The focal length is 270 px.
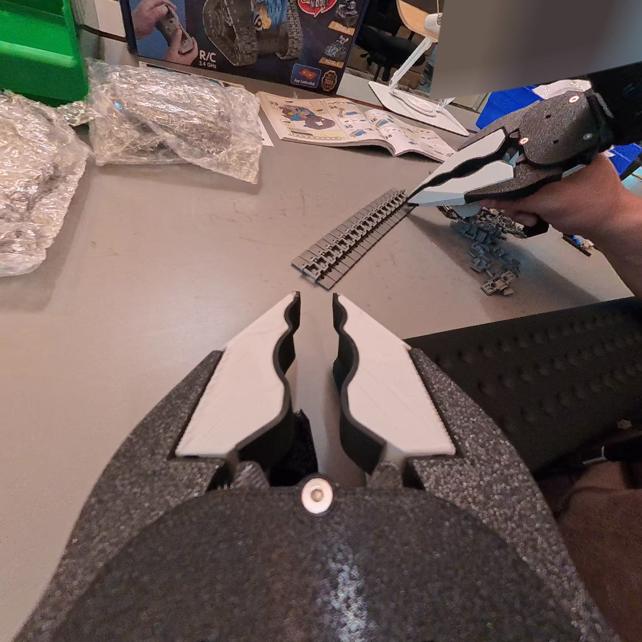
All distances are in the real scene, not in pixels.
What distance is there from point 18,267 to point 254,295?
4.73 inches

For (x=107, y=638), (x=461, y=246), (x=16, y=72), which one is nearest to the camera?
(x=107, y=638)

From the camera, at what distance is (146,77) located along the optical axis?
0.226m

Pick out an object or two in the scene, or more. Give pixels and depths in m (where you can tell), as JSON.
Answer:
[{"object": "toy box", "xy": [243, 34], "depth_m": 0.375}, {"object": "green bin", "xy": [34, 45]}, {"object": "black mat", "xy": [538, 375], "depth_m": 0.201}, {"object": "grey table", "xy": [139, 312], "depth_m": 0.160}]

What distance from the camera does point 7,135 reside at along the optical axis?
168 mm

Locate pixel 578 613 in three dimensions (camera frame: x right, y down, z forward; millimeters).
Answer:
(40, 45, 41)

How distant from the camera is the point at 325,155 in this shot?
35.0 cm

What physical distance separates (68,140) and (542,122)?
15.03 inches

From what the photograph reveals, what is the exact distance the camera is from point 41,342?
0.447 ft

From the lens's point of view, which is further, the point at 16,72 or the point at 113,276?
the point at 16,72

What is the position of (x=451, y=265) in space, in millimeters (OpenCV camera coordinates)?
(139, -59, 288)

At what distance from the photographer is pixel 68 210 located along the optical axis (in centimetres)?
18.5

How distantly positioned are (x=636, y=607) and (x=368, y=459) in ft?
0.662

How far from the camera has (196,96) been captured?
0.760 feet

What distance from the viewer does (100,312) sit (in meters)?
0.153

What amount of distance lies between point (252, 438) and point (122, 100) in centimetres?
27.1

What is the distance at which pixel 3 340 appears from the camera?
0.132 m

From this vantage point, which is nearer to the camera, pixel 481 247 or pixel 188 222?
pixel 188 222
